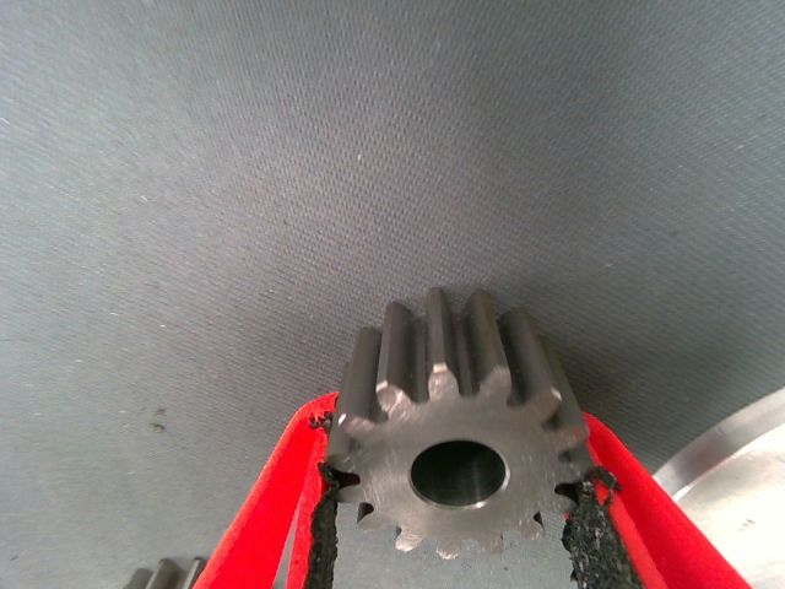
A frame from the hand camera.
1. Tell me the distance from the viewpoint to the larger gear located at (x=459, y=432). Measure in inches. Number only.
2.7
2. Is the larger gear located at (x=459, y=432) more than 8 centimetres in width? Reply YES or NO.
NO.
